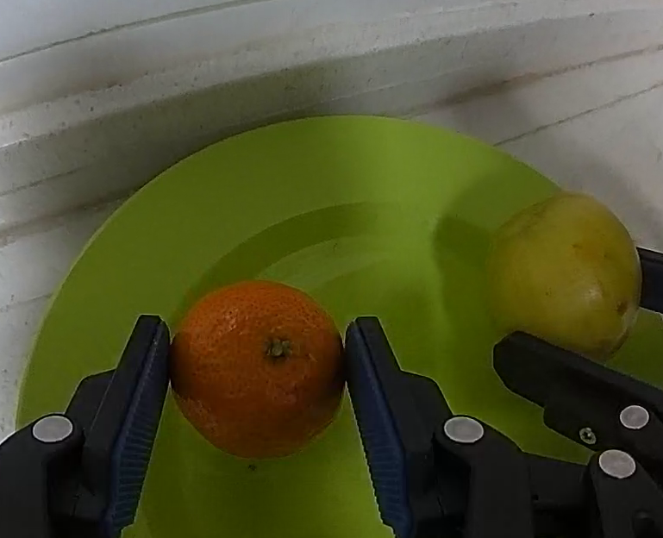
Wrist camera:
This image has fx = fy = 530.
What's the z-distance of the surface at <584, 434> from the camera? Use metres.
Looks like 0.111 metres.
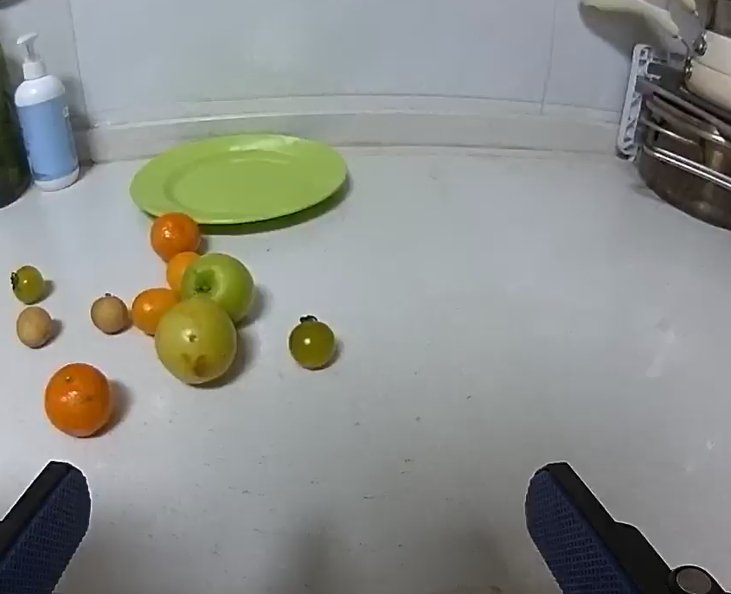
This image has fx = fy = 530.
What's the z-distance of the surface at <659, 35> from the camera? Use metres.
Looks like 0.600 metres.
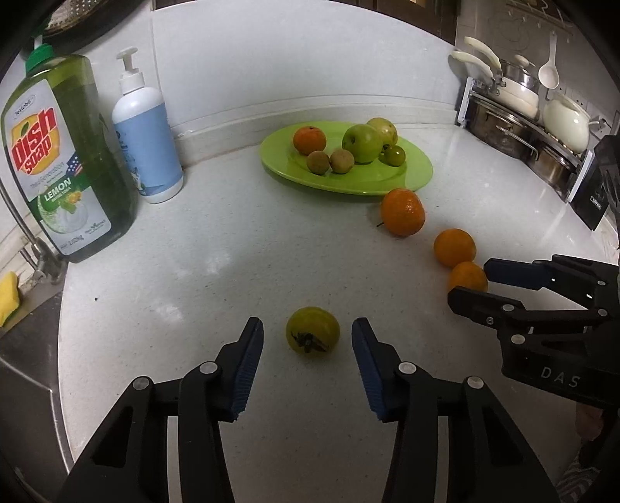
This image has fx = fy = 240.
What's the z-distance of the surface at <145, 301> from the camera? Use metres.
Looks like 0.153 metres.
